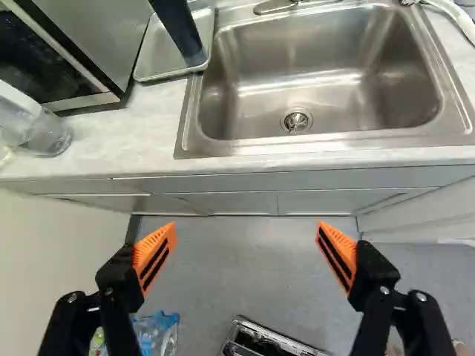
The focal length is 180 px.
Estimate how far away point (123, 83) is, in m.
0.35
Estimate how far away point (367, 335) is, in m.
0.08
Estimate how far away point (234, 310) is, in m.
0.85
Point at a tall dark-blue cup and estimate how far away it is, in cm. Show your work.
Location: (177, 31)
Edges: (171, 37), (195, 24)
Size in the image = √((195 − 171)² + (37 − 24)²) = 27 px
True size ≈ 5.5 cm
Distance from the camera = focal length × true size / size in the image = 180 × 5.5 / 27 = 36.7 cm
